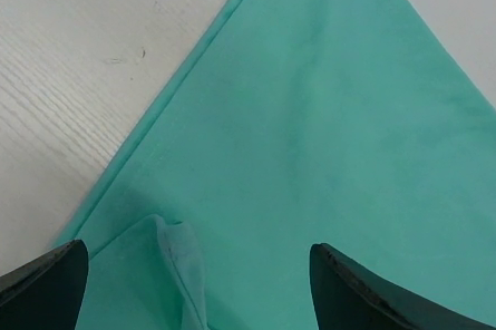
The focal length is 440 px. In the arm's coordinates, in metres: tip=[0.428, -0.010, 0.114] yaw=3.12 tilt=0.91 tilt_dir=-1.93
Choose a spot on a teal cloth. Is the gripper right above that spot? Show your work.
Teal cloth: pixel (319, 119)
Going straight down, the gripper lands at: (138, 223)
Error right in the image ≈ 0.114 m
Error up in the image ≈ 0.062 m
Image right, in the arm's axes = (cos(yaw), sin(yaw)) = (cos(3.12), sin(3.12)) = (-1.000, 0.022)
Image up, in the arm's axes = (-sin(yaw), cos(yaw)) = (-0.022, -1.000)
Move = error right × image right + error up × image up = 0.114 × (-1.000, 0.022) + 0.062 × (-0.022, -1.000) = (-0.115, -0.059) m
Goal = tip + move = (0.428, -0.010) + (-0.115, -0.059) = (0.313, -0.069) m
Length of the move = √((-0.115)² + (-0.059)²) = 0.129 m
Lined up (within 0.02 m)? 0.129 ≥ 0.02, so no
